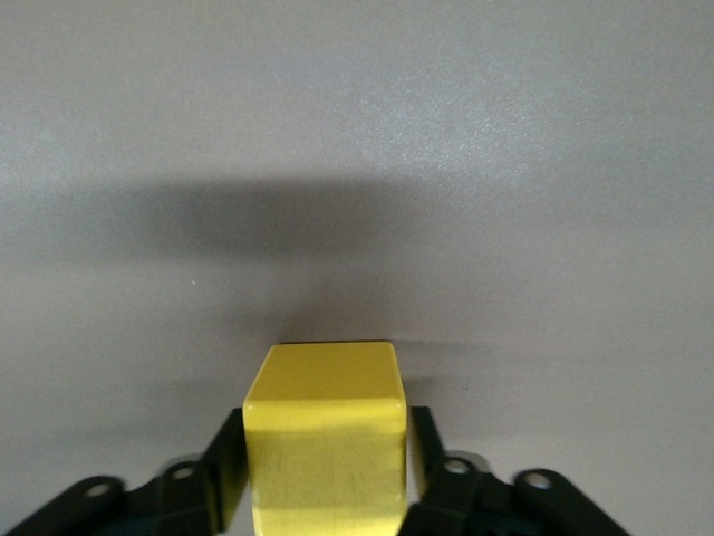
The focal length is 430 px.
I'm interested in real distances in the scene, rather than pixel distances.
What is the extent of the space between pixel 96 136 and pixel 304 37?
83 mm

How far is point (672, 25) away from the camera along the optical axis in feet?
0.484

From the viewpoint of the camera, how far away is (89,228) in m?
0.163

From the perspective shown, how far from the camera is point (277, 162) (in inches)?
6.21

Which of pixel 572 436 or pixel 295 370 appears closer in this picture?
pixel 295 370

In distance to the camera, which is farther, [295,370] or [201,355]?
[201,355]

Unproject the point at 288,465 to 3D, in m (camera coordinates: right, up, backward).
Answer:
(-0.022, -0.059, -0.130)

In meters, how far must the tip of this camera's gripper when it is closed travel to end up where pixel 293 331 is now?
0.039

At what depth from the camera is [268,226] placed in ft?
0.534

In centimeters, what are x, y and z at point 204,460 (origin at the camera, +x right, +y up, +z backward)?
(-4.3, -5.3, -12.0)

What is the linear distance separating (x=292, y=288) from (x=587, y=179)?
118 mm

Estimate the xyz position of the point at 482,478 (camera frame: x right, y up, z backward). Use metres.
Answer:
(0.032, -0.054, -0.112)

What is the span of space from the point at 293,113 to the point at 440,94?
0.172ft

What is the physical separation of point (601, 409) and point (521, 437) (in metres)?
0.035

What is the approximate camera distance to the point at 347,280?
0.167 metres

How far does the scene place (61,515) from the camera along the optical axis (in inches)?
3.74

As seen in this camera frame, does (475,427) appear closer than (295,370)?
No

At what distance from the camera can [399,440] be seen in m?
0.130

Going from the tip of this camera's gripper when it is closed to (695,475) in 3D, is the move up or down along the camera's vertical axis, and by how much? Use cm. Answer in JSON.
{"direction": "down", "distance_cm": 2.8}

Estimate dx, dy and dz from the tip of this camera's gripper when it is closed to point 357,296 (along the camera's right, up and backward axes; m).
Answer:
(0.010, 0.049, -0.005)

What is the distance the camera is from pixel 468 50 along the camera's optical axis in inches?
5.89

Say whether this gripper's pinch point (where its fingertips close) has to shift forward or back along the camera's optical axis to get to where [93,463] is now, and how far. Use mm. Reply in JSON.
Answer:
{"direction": "forward", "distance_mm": 20}

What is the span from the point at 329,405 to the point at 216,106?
110 millimetres

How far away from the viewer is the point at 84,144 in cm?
15.6

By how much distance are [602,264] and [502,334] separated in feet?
0.153
